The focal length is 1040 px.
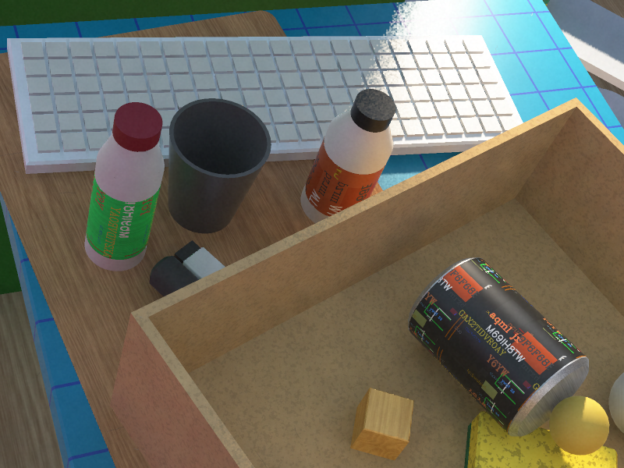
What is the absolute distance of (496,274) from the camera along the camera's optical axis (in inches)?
28.65

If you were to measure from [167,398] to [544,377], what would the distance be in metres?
0.243

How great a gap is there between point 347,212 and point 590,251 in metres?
0.263

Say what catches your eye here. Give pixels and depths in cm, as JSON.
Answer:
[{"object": "can", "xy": [497, 345], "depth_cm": 68.6}, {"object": "cup", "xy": [214, 150], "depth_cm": 78.8}, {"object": "bottle", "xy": [125, 189], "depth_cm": 67.1}, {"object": "keyboard", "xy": [259, 76], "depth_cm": 87.5}]

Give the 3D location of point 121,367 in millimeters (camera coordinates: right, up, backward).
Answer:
(-117, -82, -641)

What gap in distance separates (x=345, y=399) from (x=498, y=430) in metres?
0.108

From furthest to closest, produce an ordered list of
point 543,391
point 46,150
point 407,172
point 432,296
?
1. point 407,172
2. point 46,150
3. point 432,296
4. point 543,391

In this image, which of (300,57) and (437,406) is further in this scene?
(300,57)

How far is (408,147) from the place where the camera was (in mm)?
877

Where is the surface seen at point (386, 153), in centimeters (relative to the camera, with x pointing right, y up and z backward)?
(5.5, 5.9, -76.1)

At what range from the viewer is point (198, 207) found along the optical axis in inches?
29.61

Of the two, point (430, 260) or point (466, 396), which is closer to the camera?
point (466, 396)

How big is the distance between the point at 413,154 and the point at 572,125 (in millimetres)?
142

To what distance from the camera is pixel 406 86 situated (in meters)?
0.916

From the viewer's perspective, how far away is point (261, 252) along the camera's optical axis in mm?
641

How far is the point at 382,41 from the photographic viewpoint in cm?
93.7

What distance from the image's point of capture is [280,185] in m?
0.833

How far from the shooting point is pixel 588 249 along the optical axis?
2.764ft
